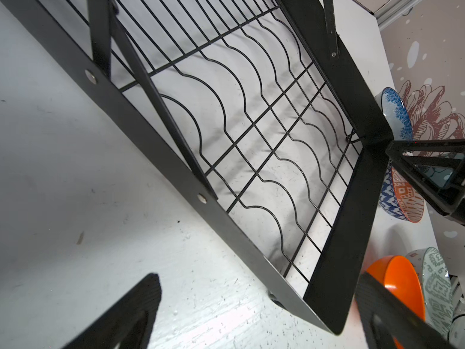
You point straight at the dish rack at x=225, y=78 after moving 32 mm to the left and 68 mm up.
The forward distance from the fingertips along the gripper's pointing direction to the dish rack is 179 mm.
